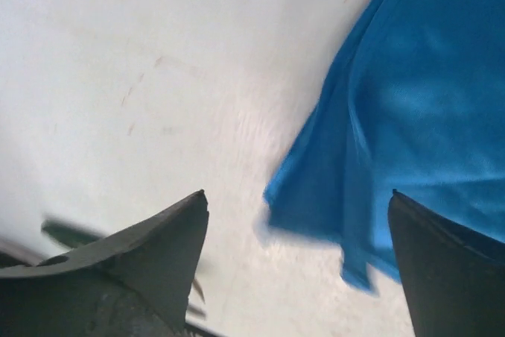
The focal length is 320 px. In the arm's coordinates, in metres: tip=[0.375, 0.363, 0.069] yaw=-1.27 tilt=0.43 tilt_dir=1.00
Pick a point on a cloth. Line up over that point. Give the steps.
Cloth: pixel (461, 116)
Going straight down, the gripper lands at: (321, 145)
Gap right in the picture ≈ 0.070 m
Gap up in the picture ≈ 0.027 m
Picture right, in the arm's axes = (cos(yaw), sin(yaw)) = (cos(-1.27), sin(-1.27)) = (0.296, -0.955)
Picture up, in the arm's axes = (-sin(yaw), cos(yaw)) = (0.955, 0.296)
Move = gap right × picture right + gap up × picture up = 0.070 × (0.296, -0.955) + 0.027 × (0.955, 0.296) = (0.047, -0.059) m
Target = tip + move = (0.375, 0.363) + (0.047, -0.059) = (0.422, 0.304) m
Distance to move = √(0.047² + (-0.059)²) = 0.075 m
Lined up before the move (within 0.02 m)? 0.075 ≥ 0.02, so no
